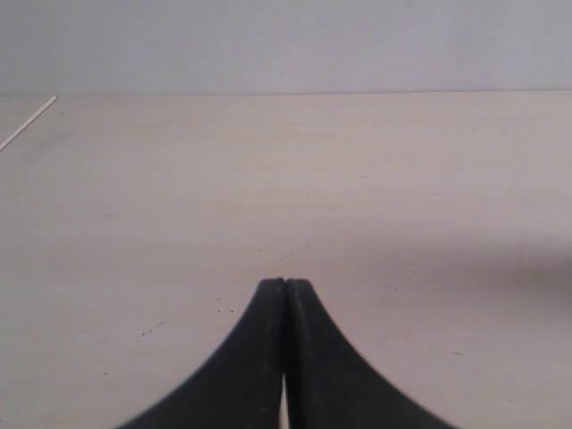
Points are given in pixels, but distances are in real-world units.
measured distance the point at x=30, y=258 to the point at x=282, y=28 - 42.2 centimetres
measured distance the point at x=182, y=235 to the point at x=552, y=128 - 46.9 centimetres
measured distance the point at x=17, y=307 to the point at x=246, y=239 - 18.7 centimetres
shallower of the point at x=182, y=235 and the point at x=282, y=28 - The point at x=182, y=235
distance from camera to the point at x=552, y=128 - 55.4 centimetres
